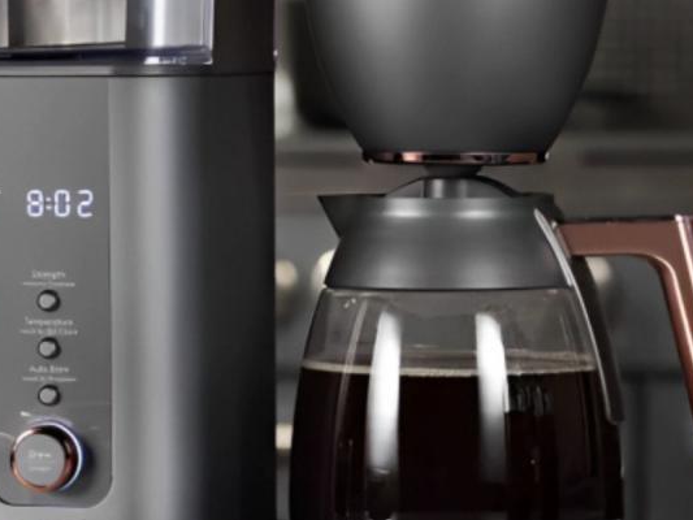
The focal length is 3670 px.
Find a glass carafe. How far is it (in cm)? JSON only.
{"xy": [451, 424], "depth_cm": 160.8}
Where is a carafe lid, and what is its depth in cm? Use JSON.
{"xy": [446, 237], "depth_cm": 160.8}
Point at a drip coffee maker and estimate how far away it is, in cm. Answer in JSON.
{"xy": [187, 224], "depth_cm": 164.7}
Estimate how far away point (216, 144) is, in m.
1.66
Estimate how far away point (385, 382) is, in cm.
161.3
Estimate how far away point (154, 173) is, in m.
1.65
